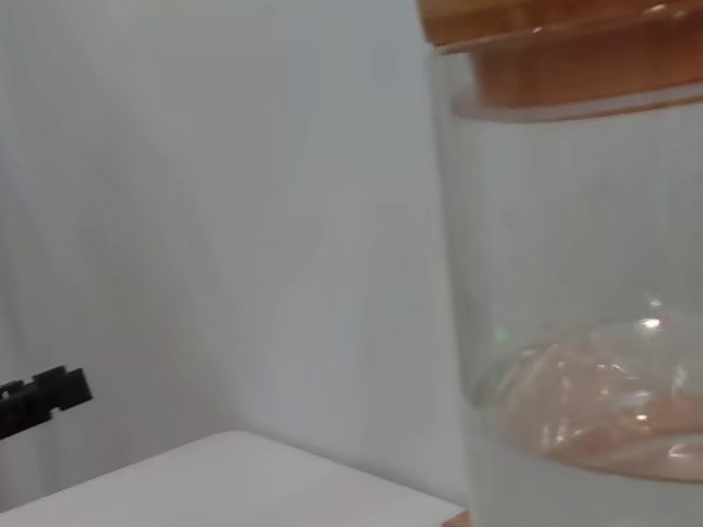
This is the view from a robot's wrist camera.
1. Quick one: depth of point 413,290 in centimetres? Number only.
68.4
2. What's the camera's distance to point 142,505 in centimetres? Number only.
77.8
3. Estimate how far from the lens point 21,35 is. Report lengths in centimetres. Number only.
102.6
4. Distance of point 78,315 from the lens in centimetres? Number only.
109.1
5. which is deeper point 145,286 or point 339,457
point 145,286
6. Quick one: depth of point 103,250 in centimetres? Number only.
101.5
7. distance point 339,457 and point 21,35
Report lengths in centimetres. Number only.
57.7
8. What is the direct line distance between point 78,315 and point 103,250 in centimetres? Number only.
11.7
